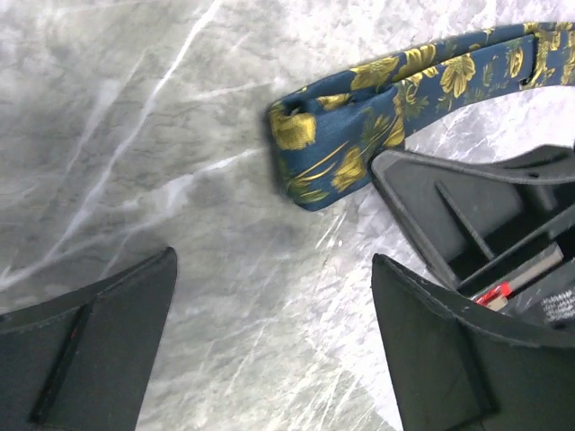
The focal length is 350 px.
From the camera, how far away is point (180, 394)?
0.183 metres

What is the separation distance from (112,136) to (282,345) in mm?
163

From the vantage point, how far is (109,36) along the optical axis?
0.366 ft

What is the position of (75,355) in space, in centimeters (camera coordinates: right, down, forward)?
(-4.9, 3.2, 8.0)

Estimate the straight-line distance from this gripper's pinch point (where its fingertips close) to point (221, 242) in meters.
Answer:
0.032

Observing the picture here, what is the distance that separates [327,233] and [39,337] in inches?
6.58

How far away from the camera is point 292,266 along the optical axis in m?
0.207

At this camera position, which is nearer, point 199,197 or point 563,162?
point 199,197

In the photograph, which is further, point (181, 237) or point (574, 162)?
point (574, 162)

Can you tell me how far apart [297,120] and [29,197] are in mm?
102

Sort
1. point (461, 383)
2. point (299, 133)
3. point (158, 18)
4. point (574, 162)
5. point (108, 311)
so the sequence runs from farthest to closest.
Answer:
point (574, 162) → point (299, 133) → point (158, 18) → point (108, 311) → point (461, 383)

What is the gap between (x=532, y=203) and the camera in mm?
173

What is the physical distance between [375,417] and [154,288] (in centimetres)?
35.1

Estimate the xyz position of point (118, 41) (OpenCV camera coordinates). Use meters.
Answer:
(-0.055, -0.057, 0.114)

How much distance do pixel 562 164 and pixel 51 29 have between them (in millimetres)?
226

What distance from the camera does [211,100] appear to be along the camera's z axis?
14.1 cm

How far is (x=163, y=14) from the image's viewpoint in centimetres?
11.9

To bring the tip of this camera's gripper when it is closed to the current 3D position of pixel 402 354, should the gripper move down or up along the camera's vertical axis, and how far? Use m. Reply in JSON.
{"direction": "down", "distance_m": 0.024}

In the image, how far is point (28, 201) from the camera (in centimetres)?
11.2

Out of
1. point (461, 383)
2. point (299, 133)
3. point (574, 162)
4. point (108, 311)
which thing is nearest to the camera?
point (461, 383)

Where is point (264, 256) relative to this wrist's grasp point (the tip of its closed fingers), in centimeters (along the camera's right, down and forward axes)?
(-0.6, 0.3, 4.0)

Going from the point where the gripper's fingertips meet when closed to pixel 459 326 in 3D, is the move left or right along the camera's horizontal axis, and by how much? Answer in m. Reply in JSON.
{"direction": "right", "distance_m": 0.043}

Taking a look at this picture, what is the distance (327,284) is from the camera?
23.6cm

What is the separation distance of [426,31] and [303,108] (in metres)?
0.117

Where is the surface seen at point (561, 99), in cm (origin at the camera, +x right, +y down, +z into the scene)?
(34.1, -14.7, 43.1)

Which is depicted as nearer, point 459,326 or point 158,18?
point 459,326

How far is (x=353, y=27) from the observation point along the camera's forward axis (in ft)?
0.578
